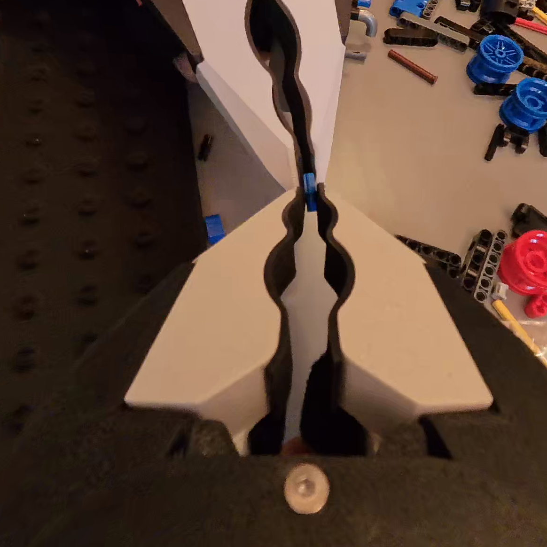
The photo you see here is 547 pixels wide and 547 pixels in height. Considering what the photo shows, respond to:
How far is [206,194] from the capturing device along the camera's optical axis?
211 mm

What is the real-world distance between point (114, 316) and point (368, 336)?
0.420ft

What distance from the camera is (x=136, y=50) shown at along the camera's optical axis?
21.6cm

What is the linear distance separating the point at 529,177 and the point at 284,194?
190 mm

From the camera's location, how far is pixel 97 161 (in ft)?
0.633

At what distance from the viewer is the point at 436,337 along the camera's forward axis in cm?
7.5

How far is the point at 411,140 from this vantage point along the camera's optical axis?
22.5 cm

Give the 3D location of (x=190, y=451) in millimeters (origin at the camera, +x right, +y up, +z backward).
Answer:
(-12, -27, -65)

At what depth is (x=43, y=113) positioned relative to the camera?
0.657 feet

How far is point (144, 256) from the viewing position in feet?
0.589

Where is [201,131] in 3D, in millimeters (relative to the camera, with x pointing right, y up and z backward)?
(-42, 87, -223)

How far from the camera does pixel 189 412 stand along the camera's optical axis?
0.222 feet

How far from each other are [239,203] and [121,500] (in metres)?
0.170

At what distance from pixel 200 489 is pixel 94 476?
1.7 cm

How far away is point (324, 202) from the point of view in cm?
11.9

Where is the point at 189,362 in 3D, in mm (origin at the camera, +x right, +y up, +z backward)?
(-15, -16, -74)
